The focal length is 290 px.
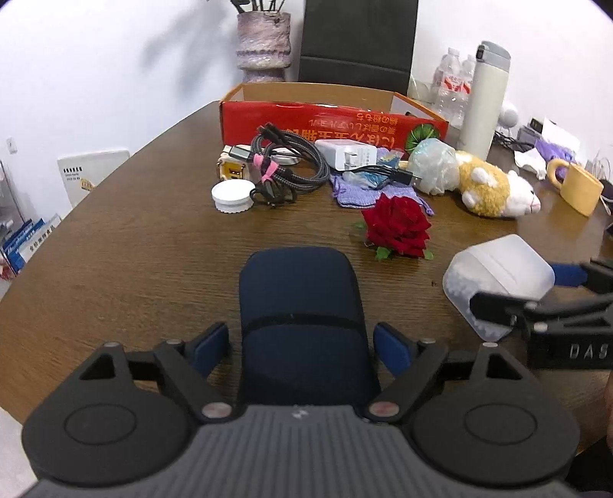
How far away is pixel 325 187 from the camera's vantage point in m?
0.30

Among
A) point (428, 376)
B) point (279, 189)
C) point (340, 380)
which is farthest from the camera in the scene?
point (279, 189)

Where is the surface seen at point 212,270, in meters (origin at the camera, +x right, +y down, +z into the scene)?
(-0.065, 0.011, 0.204)

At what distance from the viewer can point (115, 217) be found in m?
0.25

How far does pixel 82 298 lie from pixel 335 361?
0.19m

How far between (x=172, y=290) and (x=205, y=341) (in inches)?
3.52

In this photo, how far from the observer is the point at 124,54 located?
603 millimetres

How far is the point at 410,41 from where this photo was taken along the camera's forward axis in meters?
0.46

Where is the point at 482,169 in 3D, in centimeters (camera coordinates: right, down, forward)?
(19.9, -9.5, 25.9)

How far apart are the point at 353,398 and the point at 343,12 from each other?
0.69 meters

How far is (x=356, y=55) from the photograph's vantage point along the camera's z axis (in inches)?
20.21

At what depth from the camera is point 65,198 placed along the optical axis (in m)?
0.98

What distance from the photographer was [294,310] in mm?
128

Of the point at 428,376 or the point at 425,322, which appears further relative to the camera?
the point at 425,322

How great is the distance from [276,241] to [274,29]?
1.791ft

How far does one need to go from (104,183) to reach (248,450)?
39.0cm

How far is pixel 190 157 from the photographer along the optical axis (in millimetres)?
362

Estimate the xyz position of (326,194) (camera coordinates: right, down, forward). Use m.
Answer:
(0.026, -0.064, 0.292)

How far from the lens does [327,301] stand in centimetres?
13.2

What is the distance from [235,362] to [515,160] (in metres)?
0.69

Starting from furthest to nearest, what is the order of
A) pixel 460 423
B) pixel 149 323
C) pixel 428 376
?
1. pixel 149 323
2. pixel 428 376
3. pixel 460 423

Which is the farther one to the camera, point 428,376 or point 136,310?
point 136,310

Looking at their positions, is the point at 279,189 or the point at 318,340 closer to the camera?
the point at 318,340
